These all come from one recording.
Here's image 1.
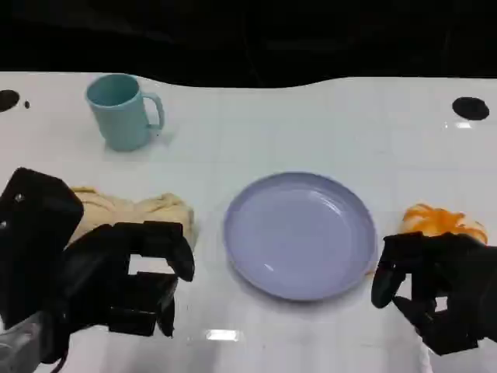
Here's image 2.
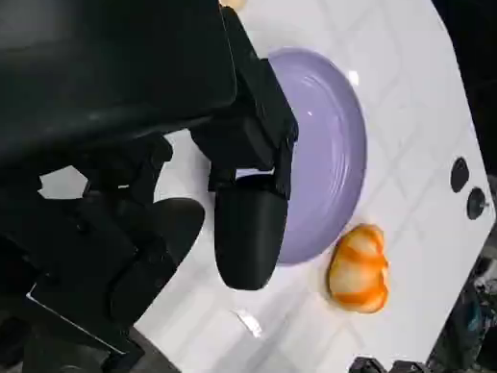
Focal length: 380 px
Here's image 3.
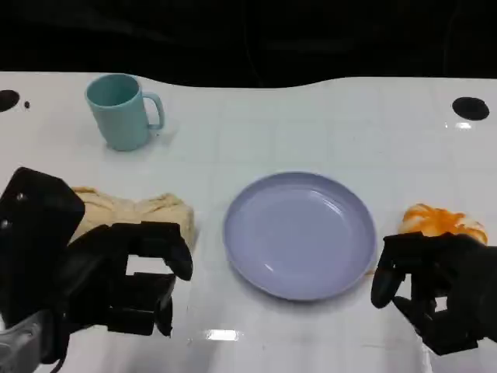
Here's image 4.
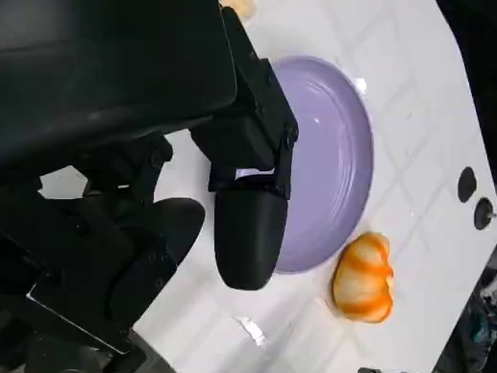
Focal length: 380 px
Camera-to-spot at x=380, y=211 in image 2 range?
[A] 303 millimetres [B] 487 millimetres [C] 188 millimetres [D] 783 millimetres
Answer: B
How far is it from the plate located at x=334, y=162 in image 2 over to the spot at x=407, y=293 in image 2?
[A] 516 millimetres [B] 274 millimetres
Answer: B
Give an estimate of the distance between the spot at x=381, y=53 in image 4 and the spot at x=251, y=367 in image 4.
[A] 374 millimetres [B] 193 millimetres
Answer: A
